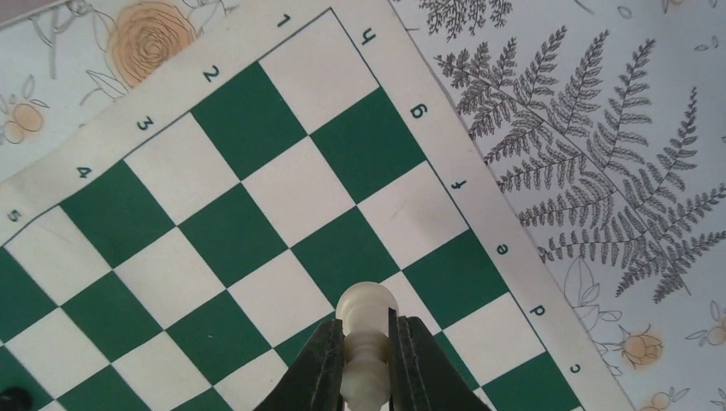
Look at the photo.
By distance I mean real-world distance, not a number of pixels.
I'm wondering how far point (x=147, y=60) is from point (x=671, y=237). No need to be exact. It's about 25 cm.
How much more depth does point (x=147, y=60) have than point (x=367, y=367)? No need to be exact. Something like 9 cm.
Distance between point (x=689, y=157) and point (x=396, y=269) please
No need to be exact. It's about 14 cm.
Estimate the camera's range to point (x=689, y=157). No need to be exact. About 16 cm.
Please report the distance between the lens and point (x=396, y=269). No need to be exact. Its depth is about 17 cm.
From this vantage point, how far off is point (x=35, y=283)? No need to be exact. Point (x=35, y=283) sits about 17 cm away.
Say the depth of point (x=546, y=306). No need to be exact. Looks like 17 cm.
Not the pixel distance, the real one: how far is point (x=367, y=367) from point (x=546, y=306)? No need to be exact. About 14 cm.
